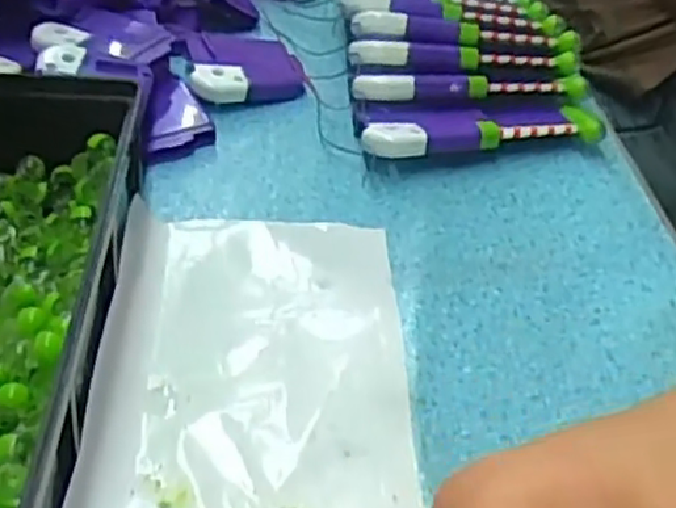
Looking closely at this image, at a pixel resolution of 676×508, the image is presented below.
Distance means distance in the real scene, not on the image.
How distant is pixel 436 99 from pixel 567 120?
0.220 ft

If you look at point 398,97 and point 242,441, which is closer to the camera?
point 242,441

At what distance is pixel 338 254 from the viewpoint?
392 millimetres

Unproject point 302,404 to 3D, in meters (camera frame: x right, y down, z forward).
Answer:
(-0.013, 0.054, 0.328)

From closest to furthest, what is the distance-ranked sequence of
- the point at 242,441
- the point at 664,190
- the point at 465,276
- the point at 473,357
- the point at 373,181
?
1. the point at 242,441
2. the point at 473,357
3. the point at 465,276
4. the point at 373,181
5. the point at 664,190

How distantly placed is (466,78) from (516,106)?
0.030 metres

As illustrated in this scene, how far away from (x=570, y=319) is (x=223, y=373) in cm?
14.2

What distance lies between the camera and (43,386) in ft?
0.931

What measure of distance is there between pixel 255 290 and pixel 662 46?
53.7cm

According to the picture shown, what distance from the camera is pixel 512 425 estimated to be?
0.331 metres

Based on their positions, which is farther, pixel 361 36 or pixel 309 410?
pixel 361 36

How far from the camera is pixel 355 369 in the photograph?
1.115 feet

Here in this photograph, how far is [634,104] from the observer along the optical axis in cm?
79.3

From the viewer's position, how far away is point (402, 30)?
18.72 inches

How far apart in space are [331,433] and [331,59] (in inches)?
9.51

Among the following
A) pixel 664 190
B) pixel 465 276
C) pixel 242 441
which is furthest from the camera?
pixel 664 190

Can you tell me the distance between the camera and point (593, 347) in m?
0.363

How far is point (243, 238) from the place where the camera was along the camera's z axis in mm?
399

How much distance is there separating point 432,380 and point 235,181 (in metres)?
0.145

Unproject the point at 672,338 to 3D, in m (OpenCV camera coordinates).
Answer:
(0.132, 0.033, 0.369)

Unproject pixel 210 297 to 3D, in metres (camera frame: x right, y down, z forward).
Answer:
(-0.052, 0.018, 0.370)

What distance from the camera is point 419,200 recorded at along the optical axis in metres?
0.425

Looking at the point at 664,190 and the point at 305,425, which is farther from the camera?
the point at 664,190
